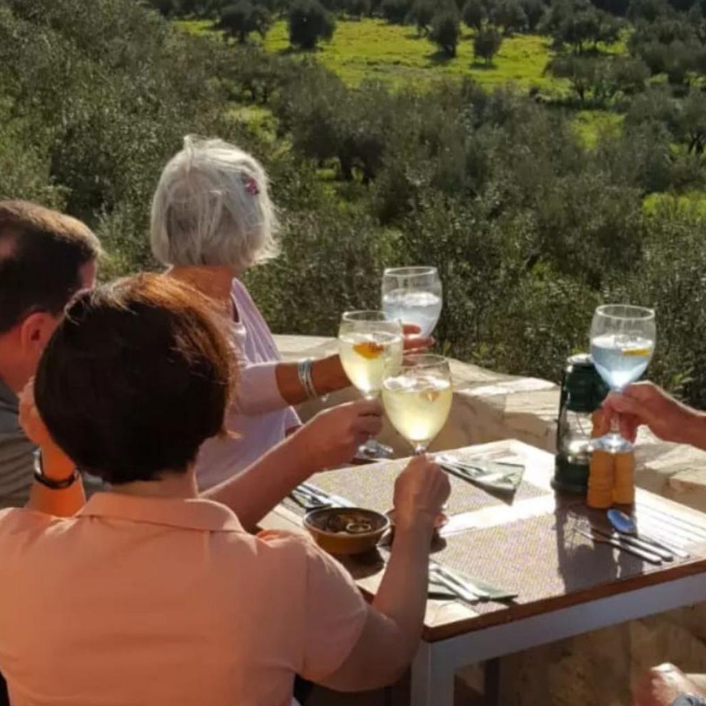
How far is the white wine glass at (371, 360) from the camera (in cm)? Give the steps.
Edge pixels: (369, 310), (369, 398)
Physical size across the line of sight ~ 13.7 cm
Apparent size = 398 - 310 = 88 px
Focal length ~ 1200 px
Depth = focal length * physical size / apparent size = 1200 * 13.7 / 88 = 186.8 cm
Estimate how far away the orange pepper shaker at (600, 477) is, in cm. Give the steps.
Edge pixels: (602, 447), (598, 510)
Physical size across the line of sight ~ 10.6 cm
Apparent size = sqrt((602 - 598)**2 + (510 - 447)**2) = 63 px
Depth = focal length * physical size / apparent size = 1200 * 10.6 / 63 = 201.9 cm
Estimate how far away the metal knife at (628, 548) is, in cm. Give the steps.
Edge pixels: (584, 530), (672, 562)
Physical size across the line of sight ~ 14.9 cm
Apparent size = sqrt((672 - 584)**2 + (562 - 530)**2) = 94 px
Depth = focal length * physical size / apparent size = 1200 * 14.9 / 94 = 190.2 cm
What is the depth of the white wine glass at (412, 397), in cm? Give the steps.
Edge pixels: (416, 355), (416, 454)
Physical size across the line of sight ~ 14.5 cm
Apparent size = 454 - 355 = 99 px
Depth = focal length * physical size / apparent size = 1200 * 14.5 / 99 = 175.8 cm
